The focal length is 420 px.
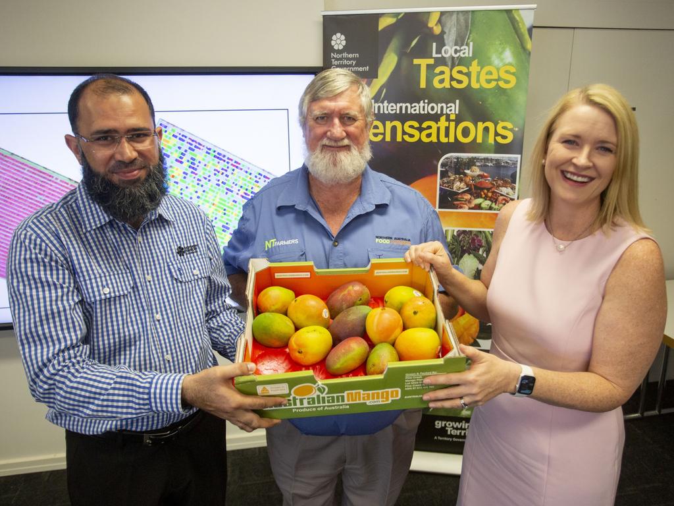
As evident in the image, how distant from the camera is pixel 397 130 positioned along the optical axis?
8.64 feet

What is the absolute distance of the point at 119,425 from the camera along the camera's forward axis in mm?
1462

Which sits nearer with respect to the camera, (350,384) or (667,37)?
(350,384)

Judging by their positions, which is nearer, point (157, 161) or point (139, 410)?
point (139, 410)

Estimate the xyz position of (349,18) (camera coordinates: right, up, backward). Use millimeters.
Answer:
(74, 1362, -2453)

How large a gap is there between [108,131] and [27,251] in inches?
18.0

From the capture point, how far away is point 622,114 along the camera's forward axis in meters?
1.25

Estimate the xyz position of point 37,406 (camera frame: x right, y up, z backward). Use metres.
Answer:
(-2.06, -1.05, -2.91)

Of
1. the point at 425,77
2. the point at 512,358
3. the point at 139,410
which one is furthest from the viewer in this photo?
the point at 425,77

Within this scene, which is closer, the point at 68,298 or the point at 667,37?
the point at 68,298

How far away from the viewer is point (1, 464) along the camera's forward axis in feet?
9.74

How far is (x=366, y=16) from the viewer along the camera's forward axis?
246 centimetres

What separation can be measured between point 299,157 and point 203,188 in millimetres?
654

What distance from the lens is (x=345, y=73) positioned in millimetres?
1841

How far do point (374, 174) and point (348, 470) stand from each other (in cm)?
136

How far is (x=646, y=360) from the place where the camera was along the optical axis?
1312 millimetres

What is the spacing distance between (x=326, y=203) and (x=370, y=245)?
29 centimetres

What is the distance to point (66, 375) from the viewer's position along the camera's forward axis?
1.28 m

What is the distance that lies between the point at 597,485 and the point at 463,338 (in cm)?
140

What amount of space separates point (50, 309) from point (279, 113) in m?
1.78

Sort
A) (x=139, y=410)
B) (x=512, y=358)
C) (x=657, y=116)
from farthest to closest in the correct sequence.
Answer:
(x=657, y=116), (x=512, y=358), (x=139, y=410)

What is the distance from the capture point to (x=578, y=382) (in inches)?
51.2

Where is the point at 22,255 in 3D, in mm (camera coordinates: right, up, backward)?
(-975, -7, -1312)
